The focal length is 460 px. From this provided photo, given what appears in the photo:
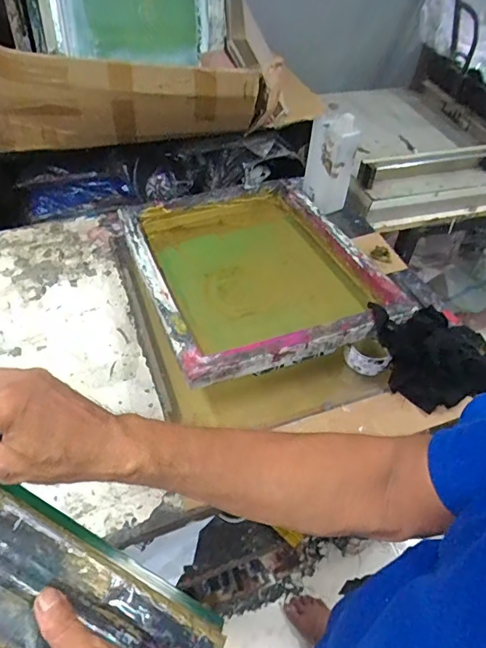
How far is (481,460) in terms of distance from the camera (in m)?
0.310

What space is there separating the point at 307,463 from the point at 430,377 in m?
0.455

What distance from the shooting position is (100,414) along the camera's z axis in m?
0.351

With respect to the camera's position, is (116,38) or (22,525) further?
(116,38)

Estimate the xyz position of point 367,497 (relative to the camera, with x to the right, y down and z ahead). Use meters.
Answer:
(0.099, 0.137, 0.362)

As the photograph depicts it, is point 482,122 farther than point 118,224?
Yes

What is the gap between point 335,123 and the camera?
0.924 meters

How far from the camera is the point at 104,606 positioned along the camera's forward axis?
343 millimetres

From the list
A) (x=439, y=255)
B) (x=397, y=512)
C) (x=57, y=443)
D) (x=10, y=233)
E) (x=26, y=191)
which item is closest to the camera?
(x=57, y=443)

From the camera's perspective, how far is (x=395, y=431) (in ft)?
2.392

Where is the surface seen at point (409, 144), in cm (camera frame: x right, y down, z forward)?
(47.3, -51.1, 129.7)

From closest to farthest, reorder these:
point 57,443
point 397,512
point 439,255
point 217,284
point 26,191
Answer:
point 57,443 < point 397,512 < point 217,284 < point 26,191 < point 439,255

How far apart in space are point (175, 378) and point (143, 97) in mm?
560

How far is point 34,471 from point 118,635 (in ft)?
0.460

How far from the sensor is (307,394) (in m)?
0.810

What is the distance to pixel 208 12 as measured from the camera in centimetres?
94.9

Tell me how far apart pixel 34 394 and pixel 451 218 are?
1155mm

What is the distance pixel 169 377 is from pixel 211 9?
759 millimetres

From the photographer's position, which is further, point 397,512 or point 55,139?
point 55,139

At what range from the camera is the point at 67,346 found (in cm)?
79.6

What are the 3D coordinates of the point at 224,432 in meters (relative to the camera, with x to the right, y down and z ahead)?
(-0.016, 0.089, 0.374)

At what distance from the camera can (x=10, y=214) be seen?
3.906 feet

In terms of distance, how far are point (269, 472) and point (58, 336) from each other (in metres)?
0.580
